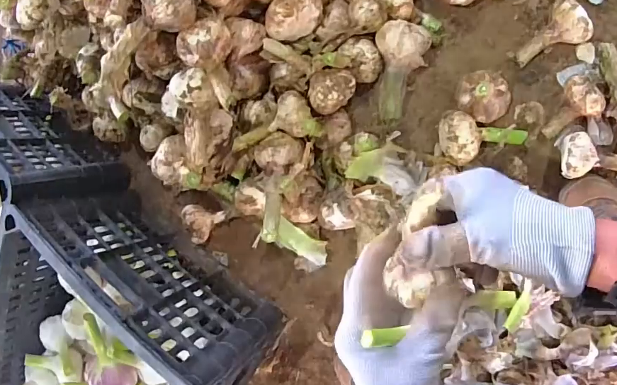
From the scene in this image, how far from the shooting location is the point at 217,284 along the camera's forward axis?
521 mm

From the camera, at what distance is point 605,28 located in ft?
1.318

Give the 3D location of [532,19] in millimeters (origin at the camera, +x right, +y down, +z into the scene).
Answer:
(247, -210, 428)

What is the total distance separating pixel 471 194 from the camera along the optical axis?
0.268 m

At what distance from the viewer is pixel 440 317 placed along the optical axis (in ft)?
0.837

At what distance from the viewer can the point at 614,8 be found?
1.299 ft

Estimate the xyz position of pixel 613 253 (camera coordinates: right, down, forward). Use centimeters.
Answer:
(18.0, 3.3, 21.2)

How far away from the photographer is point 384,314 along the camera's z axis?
0.295m

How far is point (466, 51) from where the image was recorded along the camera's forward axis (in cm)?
45.3

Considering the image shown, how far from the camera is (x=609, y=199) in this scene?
0.387 meters

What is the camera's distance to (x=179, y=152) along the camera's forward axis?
1.521 ft

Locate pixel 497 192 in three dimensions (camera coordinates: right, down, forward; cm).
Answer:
(11.7, -0.2, 25.6)

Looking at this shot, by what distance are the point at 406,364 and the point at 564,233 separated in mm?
129
